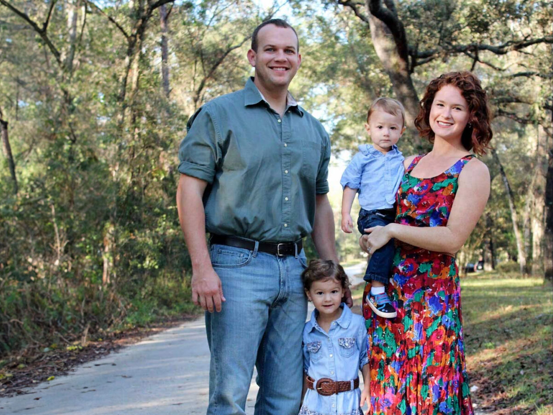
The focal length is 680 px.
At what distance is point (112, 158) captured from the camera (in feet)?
43.2

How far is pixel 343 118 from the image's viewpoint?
30704mm

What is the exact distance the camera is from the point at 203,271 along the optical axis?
3297mm

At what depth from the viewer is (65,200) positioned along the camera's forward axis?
479 inches

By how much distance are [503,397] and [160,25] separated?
14.7 m

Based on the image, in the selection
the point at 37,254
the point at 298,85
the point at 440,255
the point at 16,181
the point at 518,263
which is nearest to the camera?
the point at 440,255

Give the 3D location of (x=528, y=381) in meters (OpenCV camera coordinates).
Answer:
(2.56, 1.77, 6.91)

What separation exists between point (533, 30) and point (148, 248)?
8537 millimetres

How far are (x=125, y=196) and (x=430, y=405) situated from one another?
10719mm

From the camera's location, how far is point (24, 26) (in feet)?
77.7

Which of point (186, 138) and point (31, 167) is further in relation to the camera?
point (31, 167)

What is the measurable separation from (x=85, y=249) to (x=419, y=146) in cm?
622

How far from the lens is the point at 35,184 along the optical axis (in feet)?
39.6

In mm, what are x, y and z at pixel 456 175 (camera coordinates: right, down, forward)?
(842, -150, 3186)

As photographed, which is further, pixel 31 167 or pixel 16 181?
pixel 31 167

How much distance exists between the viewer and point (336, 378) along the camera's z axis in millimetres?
3594

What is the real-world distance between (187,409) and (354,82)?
776 inches

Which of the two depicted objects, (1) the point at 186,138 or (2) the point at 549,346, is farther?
(2) the point at 549,346

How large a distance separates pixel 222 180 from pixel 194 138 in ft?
0.85

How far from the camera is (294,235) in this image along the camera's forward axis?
3.56 meters

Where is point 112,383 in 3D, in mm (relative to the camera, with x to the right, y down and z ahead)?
(-1771, 1897, 7316)

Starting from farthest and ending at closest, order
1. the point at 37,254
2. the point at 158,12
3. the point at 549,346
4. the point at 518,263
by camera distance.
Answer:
the point at 518,263
the point at 158,12
the point at 37,254
the point at 549,346

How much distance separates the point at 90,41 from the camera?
17.0m
